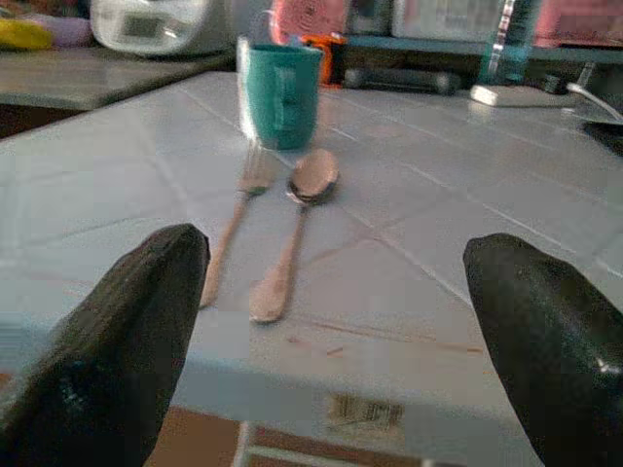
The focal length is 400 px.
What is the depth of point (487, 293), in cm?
9.0
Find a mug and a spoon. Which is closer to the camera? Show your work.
Mug: pixel (279, 77), depth ~ 33.9 cm
Spoon: pixel (312, 182), depth ~ 30.6 cm
Depths: 30.6 < 33.9
Answer: spoon
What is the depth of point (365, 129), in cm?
48.7
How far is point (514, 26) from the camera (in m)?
0.684
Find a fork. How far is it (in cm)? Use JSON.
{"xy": [258, 174], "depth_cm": 33.9}
